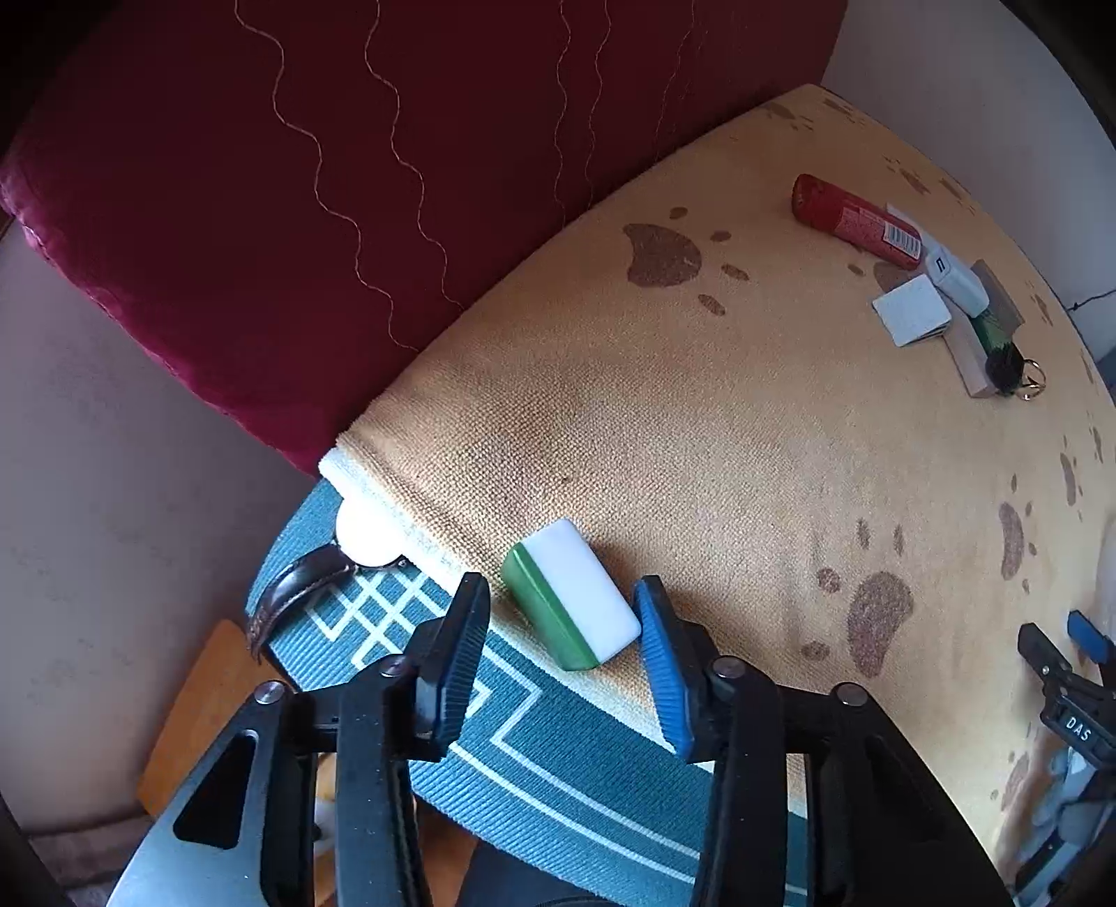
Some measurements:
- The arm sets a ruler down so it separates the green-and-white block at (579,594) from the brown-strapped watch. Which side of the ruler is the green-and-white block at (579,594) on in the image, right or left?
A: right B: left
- A: right
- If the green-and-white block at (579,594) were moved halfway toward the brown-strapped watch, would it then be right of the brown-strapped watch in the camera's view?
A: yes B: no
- A: yes
